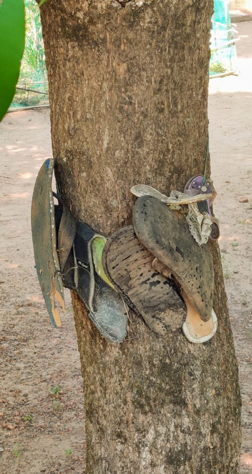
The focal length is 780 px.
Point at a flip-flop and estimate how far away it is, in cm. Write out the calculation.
Pixel: (47, 242)
Endpoints: (42, 164), (55, 327)
Apparent span = √((55 - 42)² + (327 - 164)²) = 164 px
Real span ≈ 25.0 cm
Depth = focal length · real span / apparent span = 780 · 25.0 / 164 = 118.9 cm
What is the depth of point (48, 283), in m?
1.21
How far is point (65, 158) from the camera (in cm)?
118.6
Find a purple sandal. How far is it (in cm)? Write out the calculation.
Pixel: (205, 205)
Endpoints: (195, 175), (218, 238)
Apparent span = √((218 - 195)² + (238 - 175)²) = 67 px
Real span ≈ 10.2 cm
Depth = focal length · real span / apparent span = 780 · 10.2 / 67 = 118.7 cm
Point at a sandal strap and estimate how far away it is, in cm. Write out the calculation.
Pixel: (65, 233)
Endpoints: (60, 197), (63, 272)
Apparent span = √((63 - 60)² + (272 - 197)²) = 75 px
Real span ≈ 11.3 cm
Depth = focal length · real span / apparent span = 780 · 11.3 / 75 = 117.5 cm
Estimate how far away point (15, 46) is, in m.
0.57
